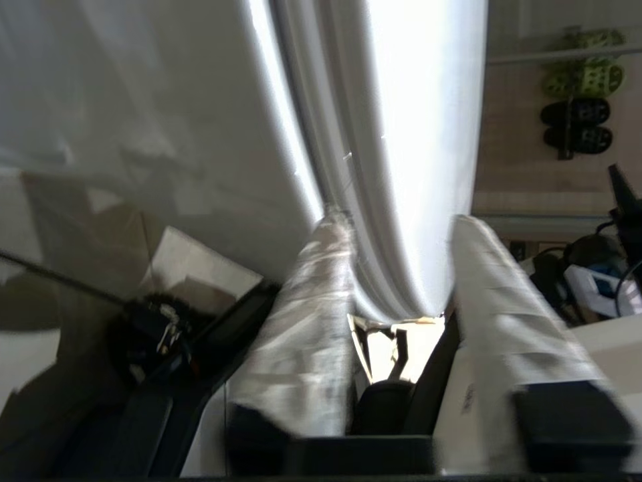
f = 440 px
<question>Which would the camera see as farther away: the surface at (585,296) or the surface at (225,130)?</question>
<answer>The surface at (585,296).</answer>
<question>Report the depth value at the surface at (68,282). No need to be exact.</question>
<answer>52 cm.</answer>
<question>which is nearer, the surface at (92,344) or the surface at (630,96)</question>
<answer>The surface at (92,344).</answer>
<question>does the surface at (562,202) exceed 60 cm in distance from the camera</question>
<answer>Yes.</answer>
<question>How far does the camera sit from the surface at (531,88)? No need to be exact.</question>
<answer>145 cm.</answer>
